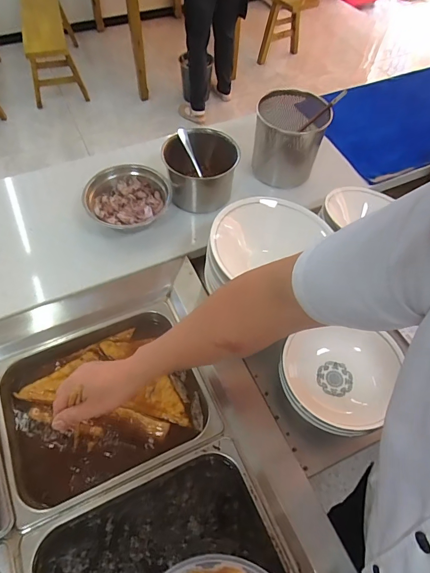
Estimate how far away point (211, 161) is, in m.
0.734
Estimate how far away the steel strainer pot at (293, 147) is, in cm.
83.9
